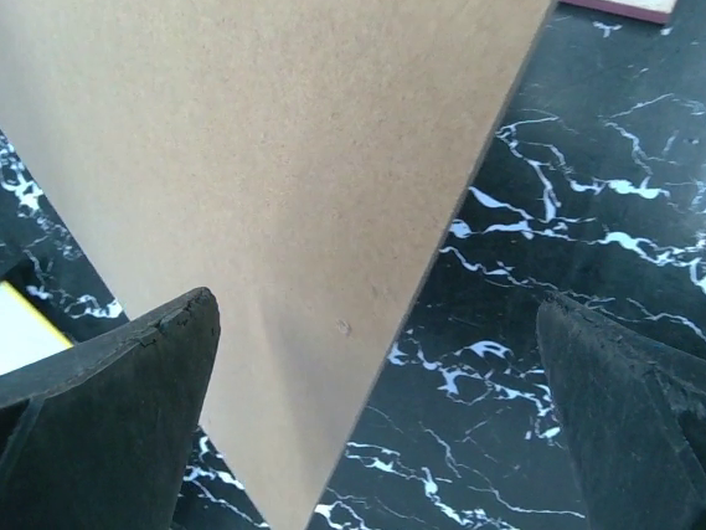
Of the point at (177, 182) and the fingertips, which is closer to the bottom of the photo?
the fingertips
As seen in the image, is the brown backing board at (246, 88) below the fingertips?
no
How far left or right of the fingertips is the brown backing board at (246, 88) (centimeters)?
left 3.4 cm
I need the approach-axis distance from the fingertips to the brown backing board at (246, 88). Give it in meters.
about 0.038 m
